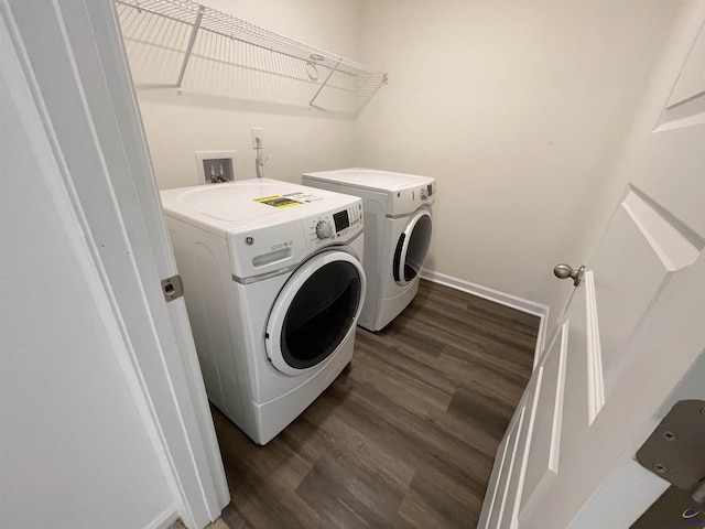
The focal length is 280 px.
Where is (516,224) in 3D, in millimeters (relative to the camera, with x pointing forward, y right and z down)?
(1966, 1164, -286)

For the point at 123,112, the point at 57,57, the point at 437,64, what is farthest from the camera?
the point at 437,64

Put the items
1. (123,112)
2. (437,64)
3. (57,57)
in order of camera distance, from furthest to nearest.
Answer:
(437,64)
(123,112)
(57,57)

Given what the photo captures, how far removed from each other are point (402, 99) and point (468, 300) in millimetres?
1647

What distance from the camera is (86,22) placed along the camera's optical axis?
1.23 feet

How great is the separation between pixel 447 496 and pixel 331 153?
7.17 feet

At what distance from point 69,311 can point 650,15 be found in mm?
2475

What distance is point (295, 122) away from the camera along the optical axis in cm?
183

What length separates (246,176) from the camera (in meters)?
1.61

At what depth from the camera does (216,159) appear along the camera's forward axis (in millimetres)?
1432

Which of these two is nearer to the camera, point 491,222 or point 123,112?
point 123,112

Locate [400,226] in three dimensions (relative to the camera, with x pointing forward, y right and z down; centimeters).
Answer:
(150, 26, -21)

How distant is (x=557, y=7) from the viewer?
1.49m

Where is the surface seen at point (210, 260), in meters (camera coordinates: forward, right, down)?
(0.82, -0.42, -0.01)

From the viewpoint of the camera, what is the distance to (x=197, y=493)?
83 cm

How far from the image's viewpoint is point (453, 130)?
198cm

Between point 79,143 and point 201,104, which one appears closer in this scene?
point 79,143

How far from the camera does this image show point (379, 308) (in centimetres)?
171

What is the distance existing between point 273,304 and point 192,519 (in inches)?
28.0

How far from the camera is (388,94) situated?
215cm

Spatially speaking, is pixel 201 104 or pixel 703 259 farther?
pixel 201 104

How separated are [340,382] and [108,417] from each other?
0.99 meters

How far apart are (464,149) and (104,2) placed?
203 cm
